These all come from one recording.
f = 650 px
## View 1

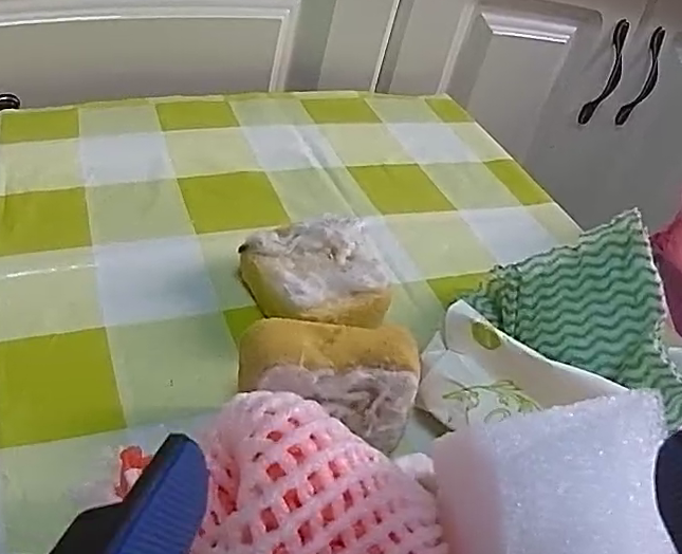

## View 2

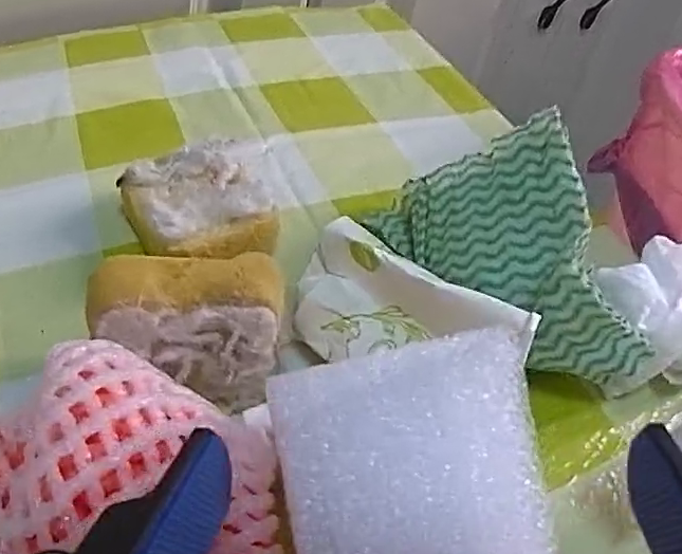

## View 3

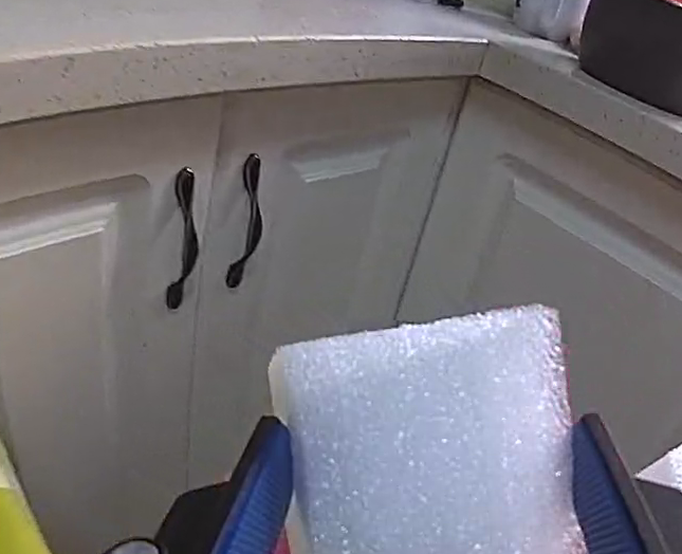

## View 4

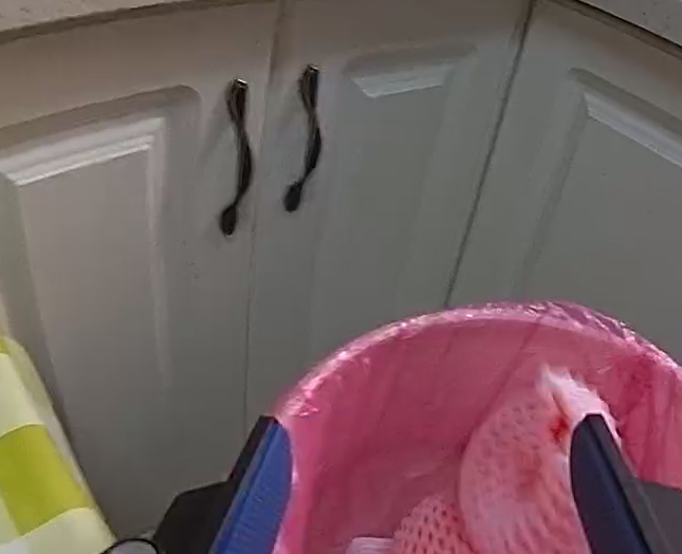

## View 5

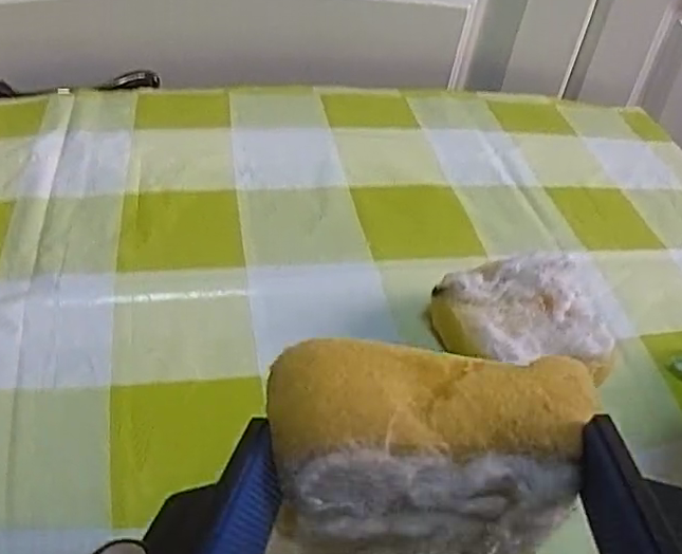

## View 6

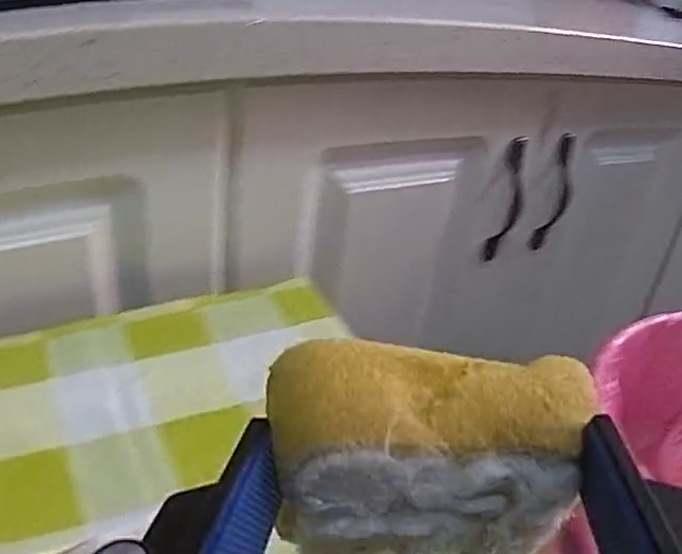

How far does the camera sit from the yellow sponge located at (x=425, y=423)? 0.121 m.
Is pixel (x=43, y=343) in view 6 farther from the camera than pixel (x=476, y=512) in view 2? Yes.
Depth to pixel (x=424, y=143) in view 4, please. 0.634 m.
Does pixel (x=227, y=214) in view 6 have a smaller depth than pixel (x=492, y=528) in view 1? No.
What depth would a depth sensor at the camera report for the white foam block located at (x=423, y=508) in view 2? 0.121 m.
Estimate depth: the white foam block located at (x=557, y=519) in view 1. 0.146 m.
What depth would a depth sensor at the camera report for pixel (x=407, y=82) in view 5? 0.444 m.
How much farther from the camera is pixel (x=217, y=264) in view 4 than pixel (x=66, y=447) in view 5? 0.329 m.
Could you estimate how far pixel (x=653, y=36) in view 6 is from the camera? 0.568 m.
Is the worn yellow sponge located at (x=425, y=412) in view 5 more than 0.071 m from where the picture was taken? Yes.
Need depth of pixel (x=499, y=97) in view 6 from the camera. 0.526 m.
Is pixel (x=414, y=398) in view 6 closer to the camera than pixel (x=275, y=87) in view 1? Yes.
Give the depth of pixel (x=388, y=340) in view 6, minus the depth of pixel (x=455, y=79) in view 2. 0.202 m.
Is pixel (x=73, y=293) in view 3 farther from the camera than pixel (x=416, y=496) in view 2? Yes.
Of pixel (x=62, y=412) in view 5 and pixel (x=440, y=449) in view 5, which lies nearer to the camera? Pixel (x=440, y=449) in view 5.
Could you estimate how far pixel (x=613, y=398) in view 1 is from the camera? 0.160 m.
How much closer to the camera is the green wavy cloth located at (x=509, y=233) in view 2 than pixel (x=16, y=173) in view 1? 0.116 m.
